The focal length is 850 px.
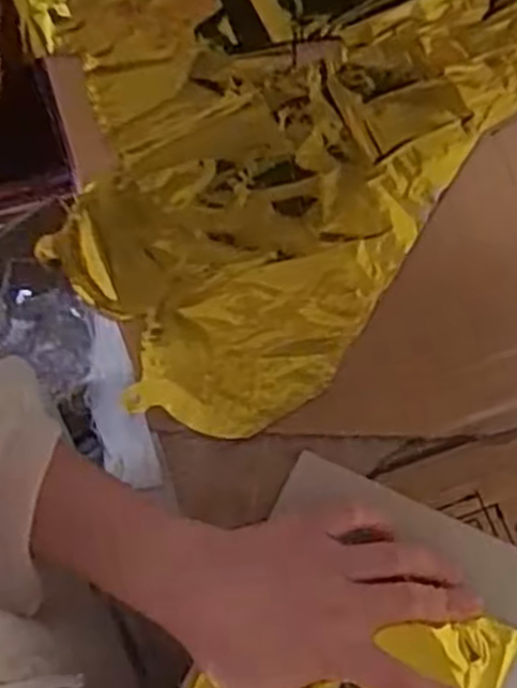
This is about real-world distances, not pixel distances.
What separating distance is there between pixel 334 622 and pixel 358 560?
31mm

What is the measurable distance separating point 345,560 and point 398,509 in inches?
1.62

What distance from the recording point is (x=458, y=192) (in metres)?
0.507

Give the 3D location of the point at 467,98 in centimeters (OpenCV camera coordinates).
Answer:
(13.0, -15.2, 52.8)

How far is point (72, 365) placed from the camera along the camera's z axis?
100.4 centimetres

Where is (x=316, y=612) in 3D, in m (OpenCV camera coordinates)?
(0.027, 0.126, 0.389)

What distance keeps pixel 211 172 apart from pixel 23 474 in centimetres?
22.1

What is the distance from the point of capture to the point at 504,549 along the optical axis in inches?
16.37

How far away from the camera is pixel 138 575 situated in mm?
391

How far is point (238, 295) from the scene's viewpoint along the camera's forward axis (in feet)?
1.607

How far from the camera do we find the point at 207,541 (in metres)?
0.398

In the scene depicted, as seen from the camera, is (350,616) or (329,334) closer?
(350,616)

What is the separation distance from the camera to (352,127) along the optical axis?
1.735 feet

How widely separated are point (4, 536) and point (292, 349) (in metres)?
0.178

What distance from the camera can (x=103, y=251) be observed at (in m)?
0.507

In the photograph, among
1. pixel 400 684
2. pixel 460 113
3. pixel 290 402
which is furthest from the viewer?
pixel 460 113

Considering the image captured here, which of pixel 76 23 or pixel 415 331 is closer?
pixel 415 331

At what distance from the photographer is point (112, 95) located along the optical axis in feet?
1.846

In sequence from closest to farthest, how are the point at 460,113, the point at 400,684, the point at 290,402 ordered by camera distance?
the point at 400,684, the point at 290,402, the point at 460,113

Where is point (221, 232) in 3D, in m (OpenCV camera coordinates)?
(-0.021, -0.065, 0.510)

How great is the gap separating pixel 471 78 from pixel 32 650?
0.415m

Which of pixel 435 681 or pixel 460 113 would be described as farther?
pixel 460 113

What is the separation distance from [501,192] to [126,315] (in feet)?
0.764
